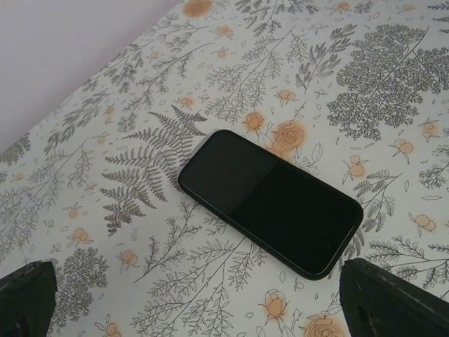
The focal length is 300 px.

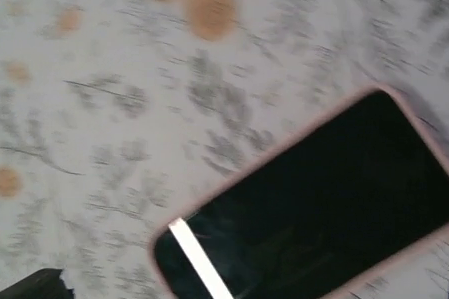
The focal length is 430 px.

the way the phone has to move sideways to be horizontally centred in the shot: left.
